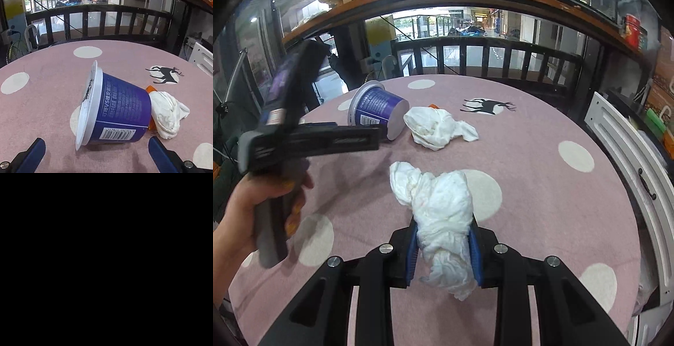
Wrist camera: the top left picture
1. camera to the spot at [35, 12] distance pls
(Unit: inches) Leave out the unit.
26.5
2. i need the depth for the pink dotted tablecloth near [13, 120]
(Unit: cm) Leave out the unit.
15.2
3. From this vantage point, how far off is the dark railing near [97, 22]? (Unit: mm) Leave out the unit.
949
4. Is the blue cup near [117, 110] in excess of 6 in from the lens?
Nope
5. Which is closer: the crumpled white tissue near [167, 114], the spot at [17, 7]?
crumpled white tissue near [167, 114]
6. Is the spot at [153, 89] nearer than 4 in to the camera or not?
Nope
